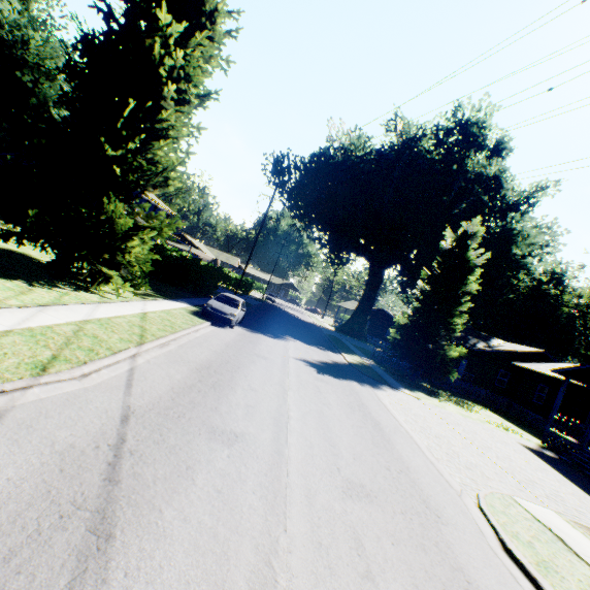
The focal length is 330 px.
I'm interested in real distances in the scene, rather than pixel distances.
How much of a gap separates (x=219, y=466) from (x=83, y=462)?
6.47 feet

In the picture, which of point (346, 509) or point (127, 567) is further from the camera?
point (346, 509)

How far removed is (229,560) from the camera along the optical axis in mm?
3665

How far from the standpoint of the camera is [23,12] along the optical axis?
973 inches

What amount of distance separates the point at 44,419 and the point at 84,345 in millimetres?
3363

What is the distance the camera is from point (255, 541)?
4.09 m

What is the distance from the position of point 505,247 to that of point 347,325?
1015 inches

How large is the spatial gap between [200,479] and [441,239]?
44125mm

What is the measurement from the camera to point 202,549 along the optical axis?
12.0 ft

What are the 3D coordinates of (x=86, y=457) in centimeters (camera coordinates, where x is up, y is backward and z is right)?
(-215, -430, -277)

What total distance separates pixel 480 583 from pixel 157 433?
5.49m

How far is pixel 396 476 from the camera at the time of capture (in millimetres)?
7651

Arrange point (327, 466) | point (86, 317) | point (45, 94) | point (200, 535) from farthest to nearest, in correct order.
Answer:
point (45, 94) > point (86, 317) > point (327, 466) > point (200, 535)

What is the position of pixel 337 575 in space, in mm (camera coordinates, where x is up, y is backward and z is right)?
(-3439, -4109, 519)

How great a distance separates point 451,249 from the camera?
1044 inches

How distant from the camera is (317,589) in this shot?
377 cm

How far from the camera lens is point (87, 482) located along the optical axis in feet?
12.8

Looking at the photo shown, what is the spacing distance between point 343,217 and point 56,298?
43.8 metres

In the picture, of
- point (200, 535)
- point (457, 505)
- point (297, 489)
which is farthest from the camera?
point (457, 505)

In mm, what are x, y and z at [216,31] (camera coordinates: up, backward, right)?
(12367, -15243, -3718)

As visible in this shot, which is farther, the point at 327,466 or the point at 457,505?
the point at 457,505

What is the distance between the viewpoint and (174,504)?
13.5ft

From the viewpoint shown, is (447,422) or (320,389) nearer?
(320,389)
